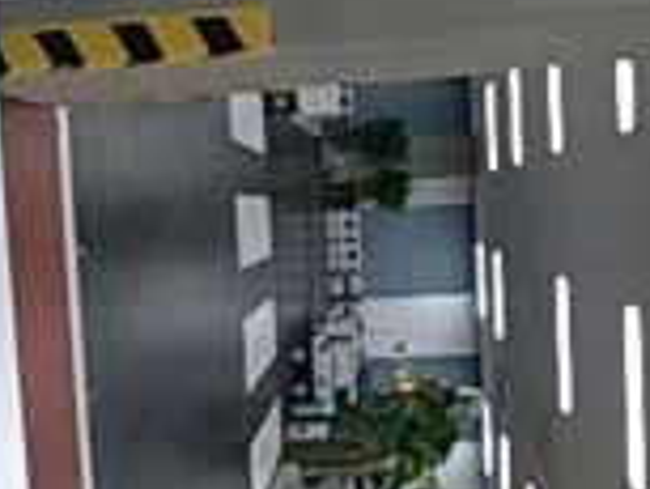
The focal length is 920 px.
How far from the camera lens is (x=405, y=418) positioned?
7983mm

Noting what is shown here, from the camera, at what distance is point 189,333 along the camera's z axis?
4760 millimetres

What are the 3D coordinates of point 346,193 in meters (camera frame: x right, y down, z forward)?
(0.165, -0.457, 8.437)

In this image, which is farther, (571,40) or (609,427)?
(609,427)

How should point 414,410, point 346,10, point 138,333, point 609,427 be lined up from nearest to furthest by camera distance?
point 346,10
point 138,333
point 609,427
point 414,410

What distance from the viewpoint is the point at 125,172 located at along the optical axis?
3.778 meters

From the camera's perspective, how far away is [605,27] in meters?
2.241

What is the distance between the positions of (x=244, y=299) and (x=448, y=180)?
263.4cm

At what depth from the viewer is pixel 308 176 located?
8.415 metres

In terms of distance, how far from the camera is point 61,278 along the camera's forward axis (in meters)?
2.909

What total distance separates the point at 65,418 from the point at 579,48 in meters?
1.880

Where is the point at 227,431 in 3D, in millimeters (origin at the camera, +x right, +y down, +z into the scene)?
(-620, 1167, 5683)

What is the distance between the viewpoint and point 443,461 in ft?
26.158

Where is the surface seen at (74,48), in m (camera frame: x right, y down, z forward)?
(-0.586, -0.454, 2.101)

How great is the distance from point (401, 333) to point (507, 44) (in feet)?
20.711

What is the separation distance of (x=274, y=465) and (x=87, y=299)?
4.558 meters

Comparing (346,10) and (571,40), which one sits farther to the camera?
(571,40)

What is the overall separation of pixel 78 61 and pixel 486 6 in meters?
0.926

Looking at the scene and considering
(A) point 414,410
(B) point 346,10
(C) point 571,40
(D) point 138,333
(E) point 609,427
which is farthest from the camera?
(A) point 414,410

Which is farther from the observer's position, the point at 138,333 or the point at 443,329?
the point at 443,329

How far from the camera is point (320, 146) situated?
27.678 feet

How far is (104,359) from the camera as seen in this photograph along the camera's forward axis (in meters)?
3.332

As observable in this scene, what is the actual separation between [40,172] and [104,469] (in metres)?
1.149
